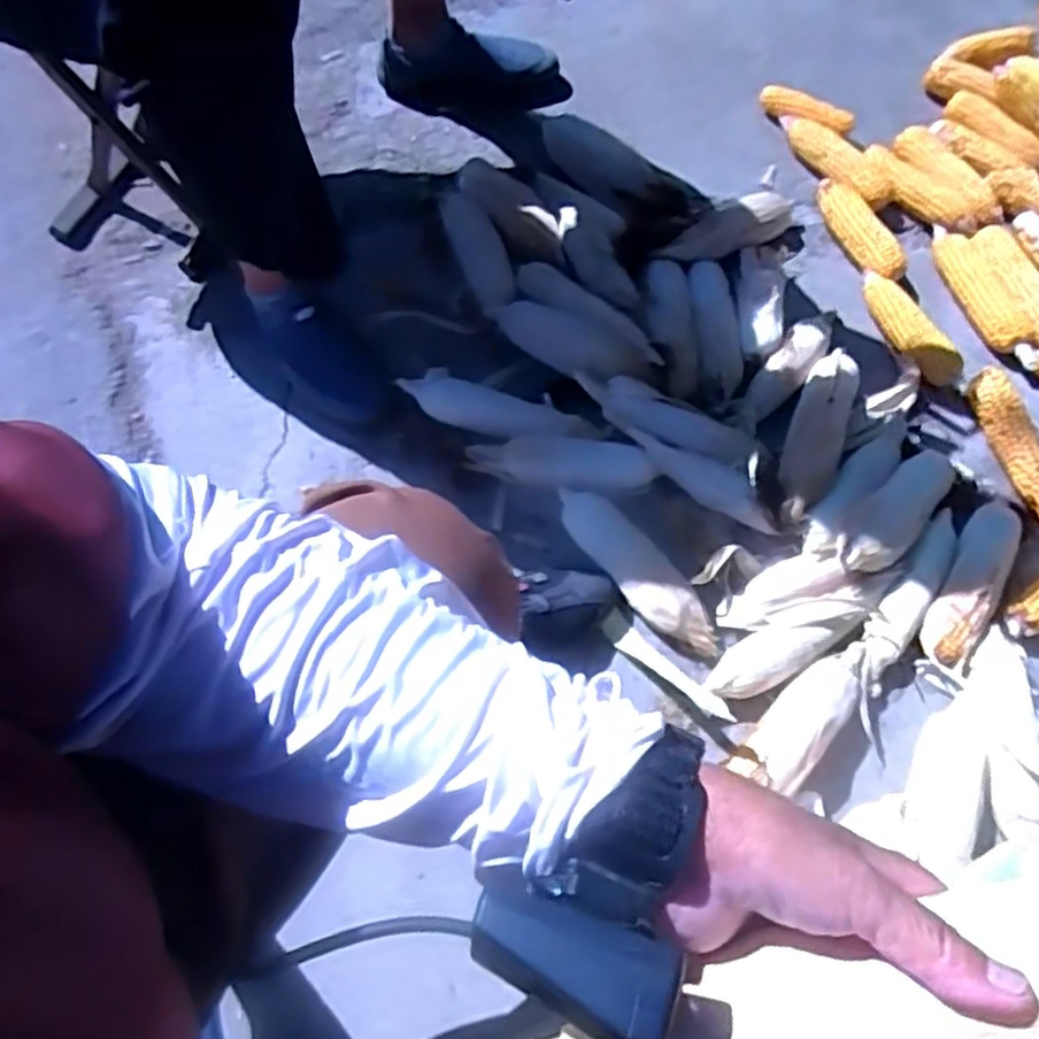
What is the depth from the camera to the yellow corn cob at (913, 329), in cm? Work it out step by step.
Edge pixels: (863, 279), (957, 383)
True span across the line of sight ≈ 17.8 cm
Span in the image = √((957 − 863)² + (383 − 279)²) = 140 px
Focal length ≈ 780 px
Distance from the camera = focal length × true span ÷ span in the image = 780 × 17.8 ÷ 140 = 99.2 cm
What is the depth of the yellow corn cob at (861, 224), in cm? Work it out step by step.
Edge pixels: (819, 185), (900, 279)
True span across the line of sight ≈ 17.1 cm
Span in the image = √((900 − 819)² + (279 − 185)²) = 124 px
Distance from the camera = focal length × true span ÷ span in the image = 780 × 17.1 ÷ 124 = 107.6 cm
